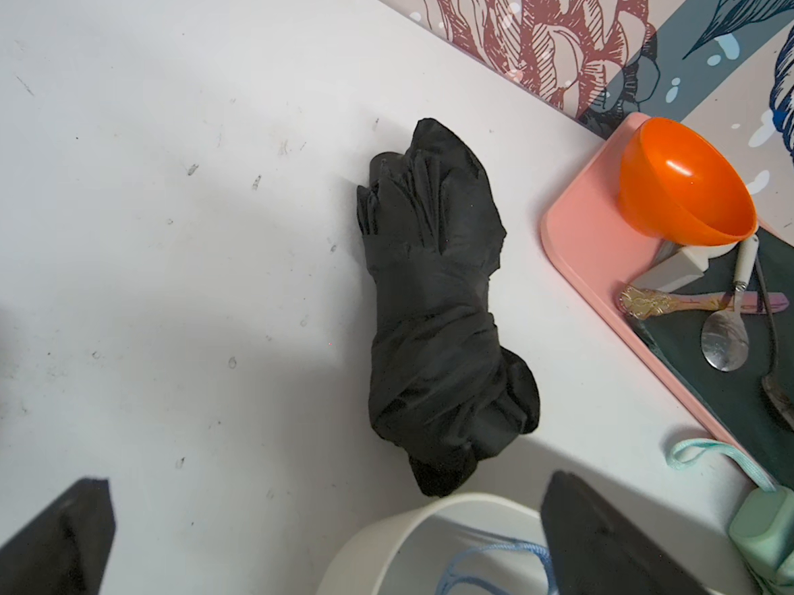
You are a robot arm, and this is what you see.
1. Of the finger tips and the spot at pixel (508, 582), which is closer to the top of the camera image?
the finger tips
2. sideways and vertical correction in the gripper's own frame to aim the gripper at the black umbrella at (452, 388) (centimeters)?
5.6 centimeters right, 6.2 centimeters down
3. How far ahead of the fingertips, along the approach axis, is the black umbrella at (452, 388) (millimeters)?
92 millimeters
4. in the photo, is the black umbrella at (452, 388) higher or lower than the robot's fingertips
higher
